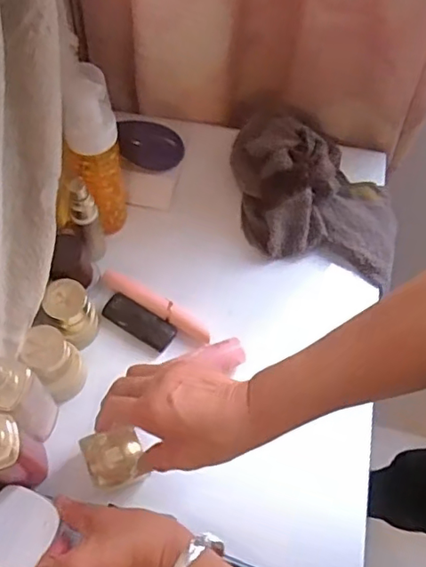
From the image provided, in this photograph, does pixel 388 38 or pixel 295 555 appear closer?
pixel 295 555

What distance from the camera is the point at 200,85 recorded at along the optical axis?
24.58 inches

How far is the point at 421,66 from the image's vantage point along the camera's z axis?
0.58m

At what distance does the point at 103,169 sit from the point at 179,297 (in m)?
0.15

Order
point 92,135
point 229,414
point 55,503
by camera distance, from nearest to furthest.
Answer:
point 229,414, point 55,503, point 92,135

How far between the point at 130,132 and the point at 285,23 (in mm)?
210

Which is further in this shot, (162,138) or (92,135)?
(162,138)

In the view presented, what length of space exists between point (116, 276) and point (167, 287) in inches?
2.14

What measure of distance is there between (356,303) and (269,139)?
189 mm

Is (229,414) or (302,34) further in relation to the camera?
(302,34)

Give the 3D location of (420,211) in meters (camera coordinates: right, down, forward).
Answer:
(0.274, -0.094, 0.780)

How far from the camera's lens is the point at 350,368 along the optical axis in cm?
37.1

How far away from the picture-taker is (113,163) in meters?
0.51

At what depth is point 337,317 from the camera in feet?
1.92

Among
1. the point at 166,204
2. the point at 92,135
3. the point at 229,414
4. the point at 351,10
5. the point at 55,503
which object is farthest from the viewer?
the point at 166,204

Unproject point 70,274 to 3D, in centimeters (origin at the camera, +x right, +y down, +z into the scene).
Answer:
(-13.3, -0.9, 51.4)

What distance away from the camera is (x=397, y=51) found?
22.50 inches

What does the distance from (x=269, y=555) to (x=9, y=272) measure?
31.7 centimetres

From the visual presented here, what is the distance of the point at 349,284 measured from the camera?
593 mm

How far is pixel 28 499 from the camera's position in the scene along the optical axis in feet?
1.40

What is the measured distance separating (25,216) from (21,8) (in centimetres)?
14.3

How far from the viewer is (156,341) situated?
542mm

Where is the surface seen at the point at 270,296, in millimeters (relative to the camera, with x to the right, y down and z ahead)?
(59, 14, 593)
